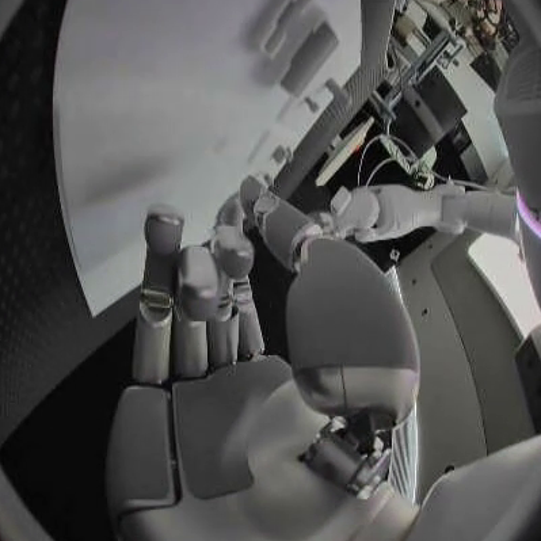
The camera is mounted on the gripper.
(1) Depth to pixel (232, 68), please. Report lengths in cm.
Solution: Looking through the camera, pixel (232, 68) is about 9.7 centimetres away.
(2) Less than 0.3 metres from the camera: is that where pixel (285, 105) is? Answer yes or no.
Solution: yes
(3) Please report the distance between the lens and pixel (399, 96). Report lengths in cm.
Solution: The estimated depth of pixel (399, 96) from the camera is 76.7 centimetres.
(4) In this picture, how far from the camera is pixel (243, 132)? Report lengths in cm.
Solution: The estimated depth of pixel (243, 132) from the camera is 17.1 centimetres.
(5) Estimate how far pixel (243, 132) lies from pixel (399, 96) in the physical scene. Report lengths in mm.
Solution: The vector from pixel (399, 96) to pixel (243, 132) has a length of 1277 millimetres.
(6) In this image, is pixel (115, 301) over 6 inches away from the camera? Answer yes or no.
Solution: yes
